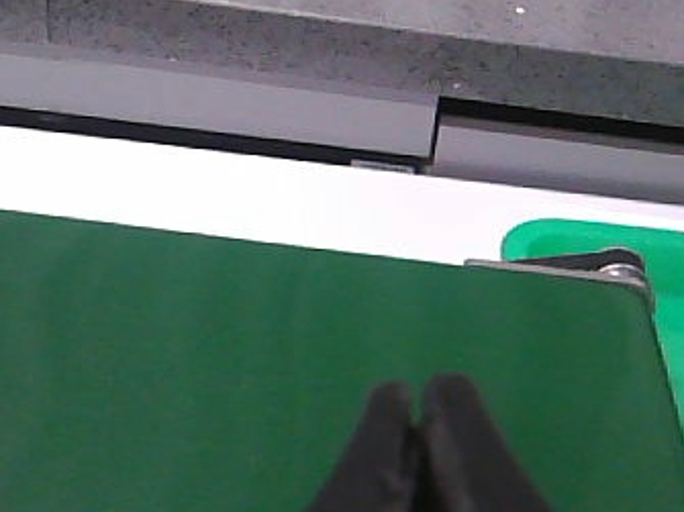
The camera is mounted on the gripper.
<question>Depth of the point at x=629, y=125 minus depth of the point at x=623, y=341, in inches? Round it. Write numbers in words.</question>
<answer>eight inches</answer>
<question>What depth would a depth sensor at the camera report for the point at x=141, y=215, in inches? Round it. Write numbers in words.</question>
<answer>twenty-two inches</answer>
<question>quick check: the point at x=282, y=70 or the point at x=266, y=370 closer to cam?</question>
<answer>the point at x=266, y=370</answer>
